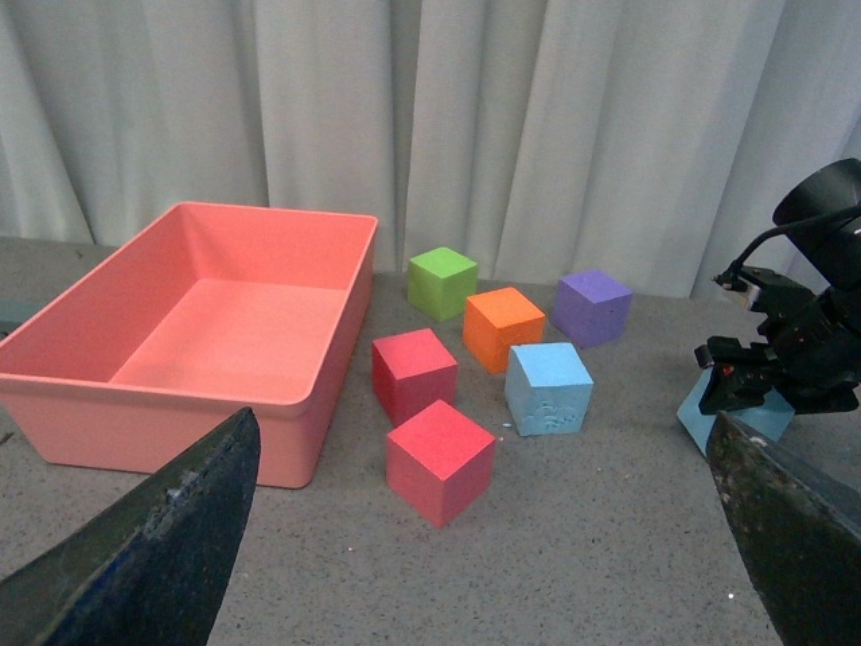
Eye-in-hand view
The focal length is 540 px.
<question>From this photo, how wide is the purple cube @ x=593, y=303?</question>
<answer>7.9 centimetres</answer>
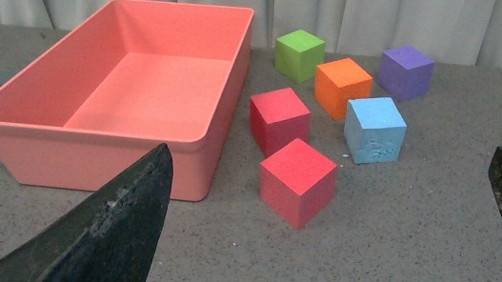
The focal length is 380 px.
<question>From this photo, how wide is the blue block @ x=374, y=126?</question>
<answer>8.3 centimetres</answer>
